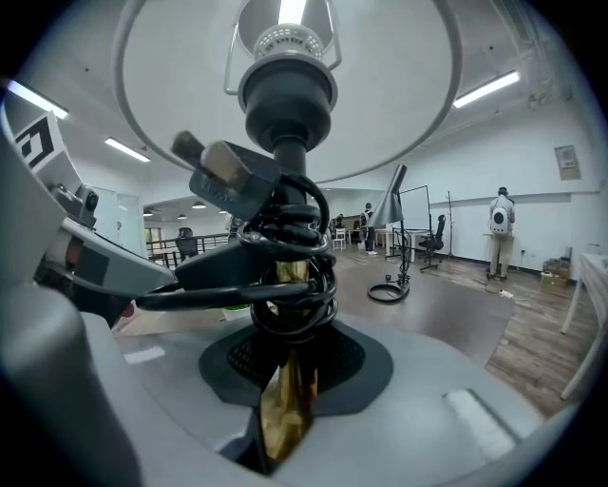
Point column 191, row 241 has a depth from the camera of 2.44 meters.
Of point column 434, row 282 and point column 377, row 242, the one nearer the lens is point column 434, row 282.
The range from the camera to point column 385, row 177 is 4.02 meters.
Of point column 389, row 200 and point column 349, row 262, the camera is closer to point column 389, row 200.
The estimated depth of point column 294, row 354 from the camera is 0.08 meters.
